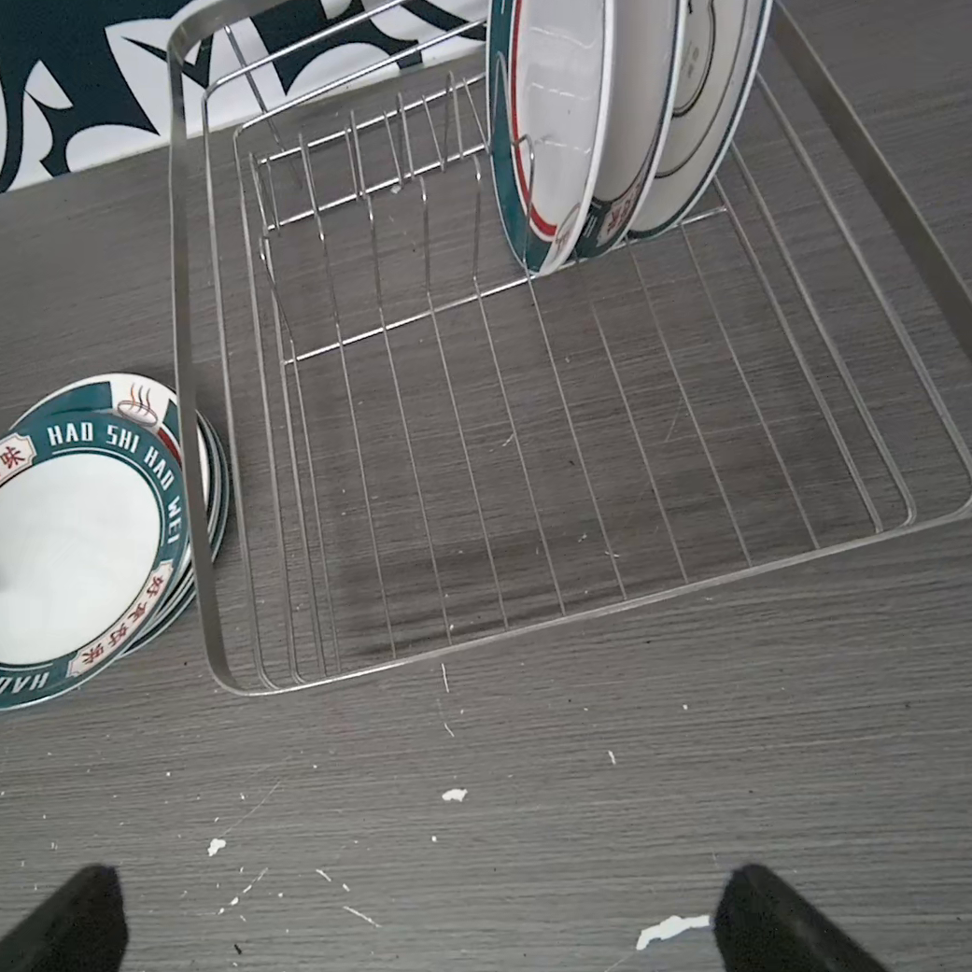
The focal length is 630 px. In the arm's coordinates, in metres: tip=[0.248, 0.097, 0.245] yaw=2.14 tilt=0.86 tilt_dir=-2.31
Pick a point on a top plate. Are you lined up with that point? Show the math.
Top plate: at (56, 543)
Spot straight below the gripper: (560, 817)
Error right in the picture ≈ -0.308 m
Error up in the picture ≈ 0.155 m
Picture right, in the arm's axes = (cos(yaw), sin(yaw)) = (cos(2.14), sin(2.14)) = (-0.539, 0.842)
Picture up, in the arm's axes = (-sin(yaw), cos(yaw)) = (-0.842, -0.539)
Move = error right * picture right + error up * picture up = -0.308 * (-0.539, 0.842) + 0.155 * (-0.842, -0.539) = (0.036, -0.343) m
Goal = tip + move = (0.248, 0.097) + (0.036, -0.343) = (0.284, -0.246) m
Distance to move = sqrt(0.036^2 + (-0.343)^2) = 0.345 m
Lined up (within 0.02 m)? 0.345 >= 0.02, so no
